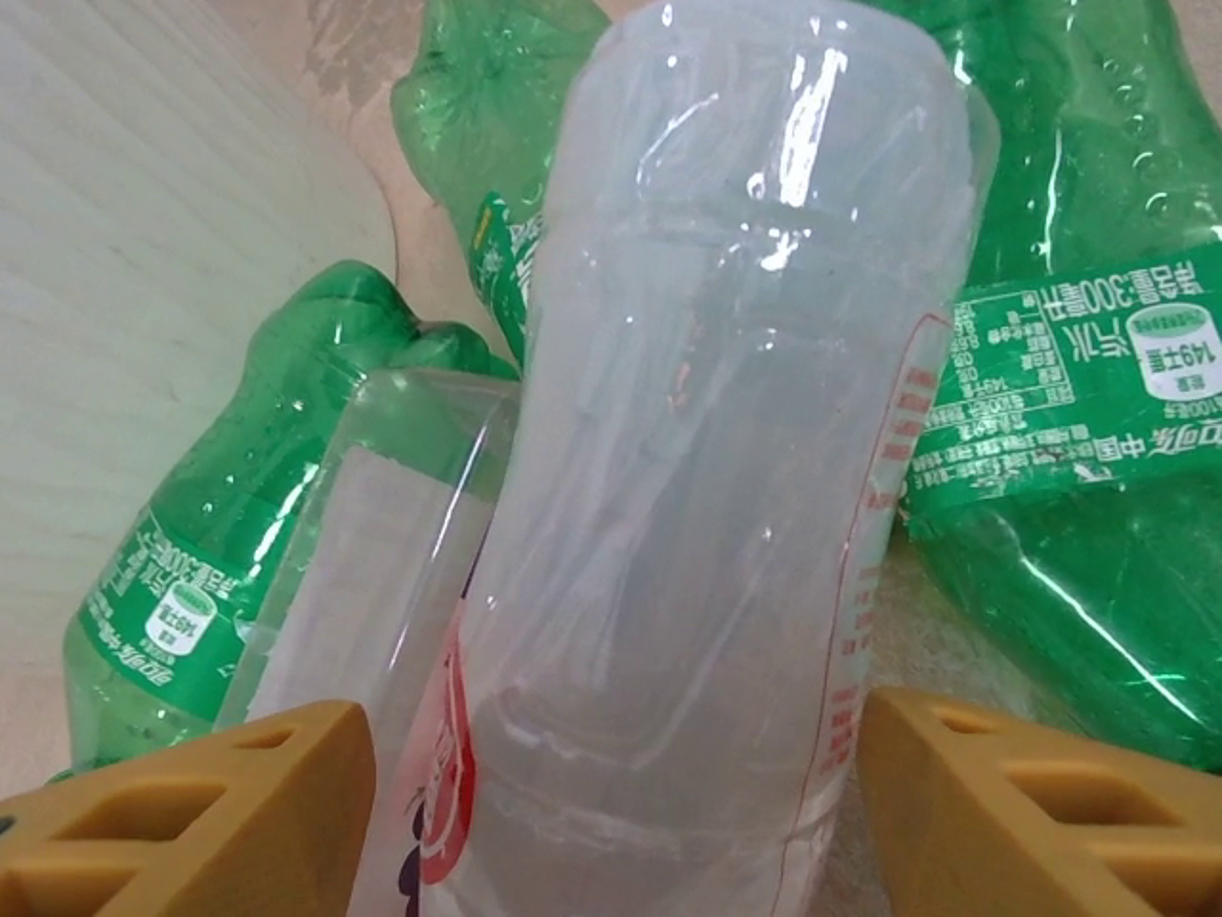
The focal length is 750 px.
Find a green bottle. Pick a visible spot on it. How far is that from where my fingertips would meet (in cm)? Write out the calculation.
Where the fingertips would meet: at (609, 725), depth ≈ 9.4 cm
Green bottle: at (155, 635), depth ≈ 15.3 cm
Ahead = object depth − fingertip depth = 15.3 − 9.4 = 5.9 cm
Right of the fingertips ≈ -9.4 cm
Down from the fingertips ≈ 0.3 cm
Total distance = √(ahead² + right² + down²) = √(5.9² + (-9.4)² + 0.3²) = 11.1 cm
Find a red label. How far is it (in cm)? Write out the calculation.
Pixel: (451, 782)
Edges: (442, 879), (461, 668)
Apparent size = √((461 − 442)² + (879 − 668)²) = 212 px
Real size ≈ 2.6 cm
Depth = focal length × real size ÷ apparent size = 750 × 2.6 ÷ 212 = 9.2 cm
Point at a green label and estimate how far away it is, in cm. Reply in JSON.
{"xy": [1083, 377], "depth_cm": 10.0}
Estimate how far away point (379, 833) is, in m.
0.117
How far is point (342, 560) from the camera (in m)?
0.133
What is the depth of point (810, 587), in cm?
8.5
